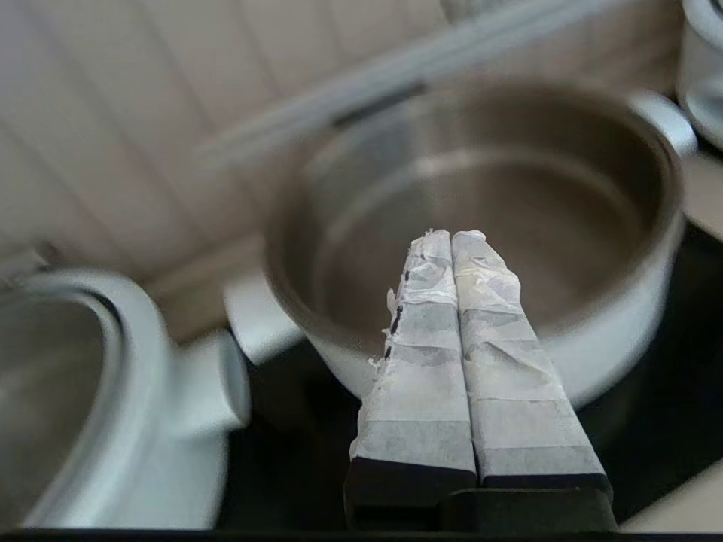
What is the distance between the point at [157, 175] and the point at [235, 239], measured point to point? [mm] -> I'd say 109 millimetres.
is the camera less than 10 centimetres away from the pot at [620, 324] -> no
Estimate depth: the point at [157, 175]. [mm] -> 513 millimetres, roughly.
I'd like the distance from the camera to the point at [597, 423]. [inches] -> 13.8 inches, roughly.
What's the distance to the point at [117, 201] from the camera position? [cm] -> Its depth is about 51.5 centimetres.
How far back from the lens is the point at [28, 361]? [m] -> It's about 0.493 metres away.
